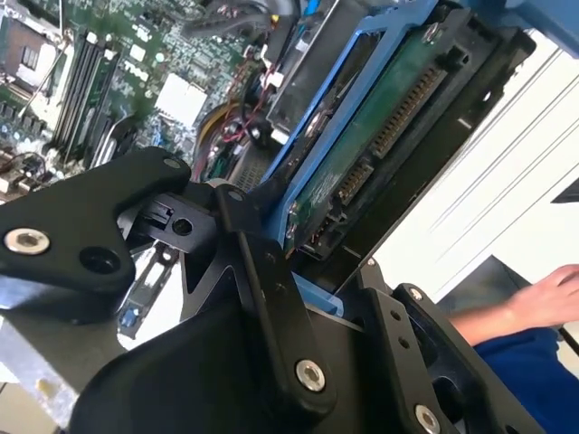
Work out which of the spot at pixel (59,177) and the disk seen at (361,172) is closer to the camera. The disk seen at (361,172).
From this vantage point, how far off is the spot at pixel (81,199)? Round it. Approx. 8 cm.
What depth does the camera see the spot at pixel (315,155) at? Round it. Approx. 13 cm.
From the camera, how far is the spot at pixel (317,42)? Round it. Approx. 30 cm.
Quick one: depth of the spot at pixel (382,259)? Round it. Approx. 53 cm.
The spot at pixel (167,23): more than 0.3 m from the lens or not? Yes.
